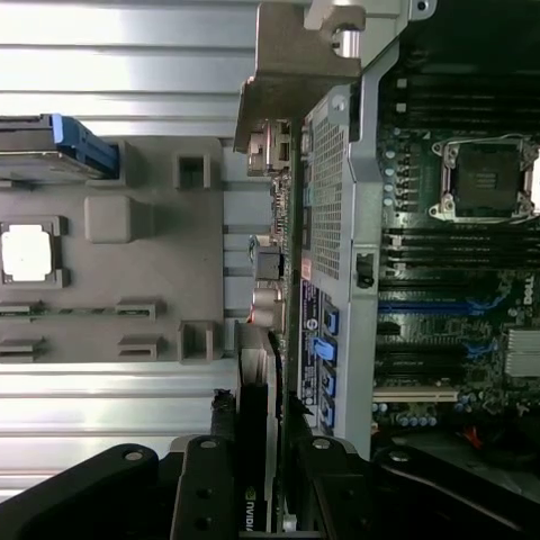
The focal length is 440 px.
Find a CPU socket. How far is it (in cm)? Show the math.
Pixel: (486, 171)
Edge pixels: (441, 180), (531, 180)
Apparent size = 531 - 441 = 90 px
Actual size ≈ 8.1 cm
Depth = focal length · actual size / apparent size = 440 · 8.1 / 90 = 39.6 cm
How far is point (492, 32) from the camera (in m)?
0.293
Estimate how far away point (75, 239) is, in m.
0.405
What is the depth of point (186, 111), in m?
0.401
